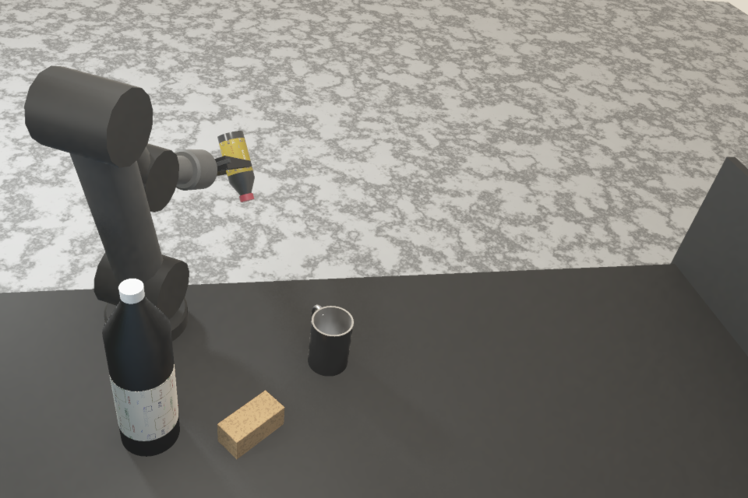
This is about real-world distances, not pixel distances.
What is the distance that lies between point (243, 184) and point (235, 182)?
0.65 inches

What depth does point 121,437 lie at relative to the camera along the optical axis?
41.41 inches

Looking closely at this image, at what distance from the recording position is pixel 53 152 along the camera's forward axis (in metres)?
3.08

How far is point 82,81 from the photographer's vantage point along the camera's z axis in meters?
0.88

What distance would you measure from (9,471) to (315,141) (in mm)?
2591

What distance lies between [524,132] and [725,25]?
297.1 cm

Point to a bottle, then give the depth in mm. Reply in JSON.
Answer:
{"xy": [142, 372], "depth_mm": 926}

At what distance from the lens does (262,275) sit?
8.652 ft

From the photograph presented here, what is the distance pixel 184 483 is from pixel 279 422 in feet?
0.56

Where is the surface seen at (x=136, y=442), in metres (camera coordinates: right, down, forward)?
(-0.351, 0.287, 1.024)

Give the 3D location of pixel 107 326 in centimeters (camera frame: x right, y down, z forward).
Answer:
(-35.0, 10.2, 90.9)

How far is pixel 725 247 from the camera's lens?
1430 mm

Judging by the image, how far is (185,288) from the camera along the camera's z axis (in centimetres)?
122.8

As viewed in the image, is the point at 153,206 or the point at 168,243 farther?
the point at 168,243

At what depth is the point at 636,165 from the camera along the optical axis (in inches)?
143.66

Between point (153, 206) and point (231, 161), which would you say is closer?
point (153, 206)

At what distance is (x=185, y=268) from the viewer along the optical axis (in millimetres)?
1204

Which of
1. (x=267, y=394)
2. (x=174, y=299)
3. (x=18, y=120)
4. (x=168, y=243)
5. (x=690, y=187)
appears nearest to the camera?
(x=267, y=394)

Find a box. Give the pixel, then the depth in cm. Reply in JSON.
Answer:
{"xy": [250, 424], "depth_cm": 106.0}
